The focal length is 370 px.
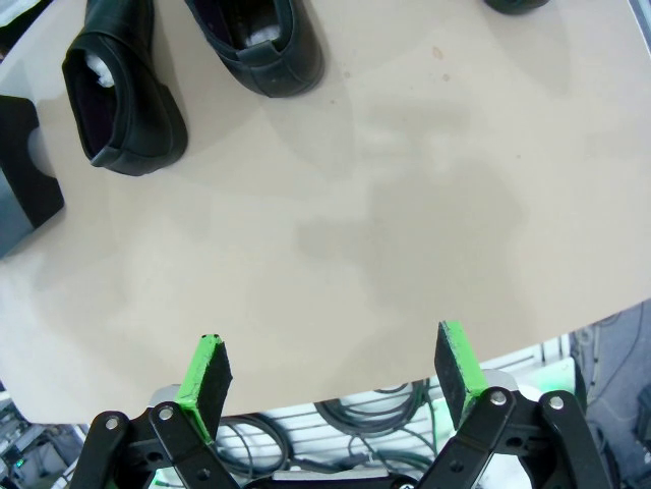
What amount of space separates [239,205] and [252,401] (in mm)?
226

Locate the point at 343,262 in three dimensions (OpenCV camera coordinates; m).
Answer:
(0.016, 0.006, 0.331)

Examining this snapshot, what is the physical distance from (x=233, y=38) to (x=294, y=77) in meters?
0.07

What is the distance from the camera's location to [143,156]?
0.27m

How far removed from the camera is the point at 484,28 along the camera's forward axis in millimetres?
248

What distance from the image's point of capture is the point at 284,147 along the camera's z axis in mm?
311

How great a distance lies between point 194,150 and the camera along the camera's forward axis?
1.070 feet

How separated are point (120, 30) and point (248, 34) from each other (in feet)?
0.37

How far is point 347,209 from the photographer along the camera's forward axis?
31.7 centimetres

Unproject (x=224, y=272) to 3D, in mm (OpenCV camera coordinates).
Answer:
(-101, 17, 357)

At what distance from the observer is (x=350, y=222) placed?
0.32 m

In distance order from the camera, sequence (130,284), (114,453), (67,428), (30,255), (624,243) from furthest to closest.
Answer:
(67,428) > (30,255) > (130,284) > (624,243) > (114,453)

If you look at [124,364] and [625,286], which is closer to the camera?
[625,286]

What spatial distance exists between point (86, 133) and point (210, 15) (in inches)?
5.46

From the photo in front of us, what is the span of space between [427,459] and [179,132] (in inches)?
24.17

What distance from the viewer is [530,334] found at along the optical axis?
0.32 meters

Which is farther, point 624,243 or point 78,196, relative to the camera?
point 78,196

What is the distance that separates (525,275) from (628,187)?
13.8 centimetres

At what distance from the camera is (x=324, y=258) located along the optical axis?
333mm

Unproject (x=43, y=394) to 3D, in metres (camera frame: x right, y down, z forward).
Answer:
(-0.538, 0.265, 0.517)

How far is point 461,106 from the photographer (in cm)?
27.3

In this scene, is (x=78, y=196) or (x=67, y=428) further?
(x=67, y=428)

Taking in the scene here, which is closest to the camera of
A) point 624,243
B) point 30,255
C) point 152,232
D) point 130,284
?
point 624,243
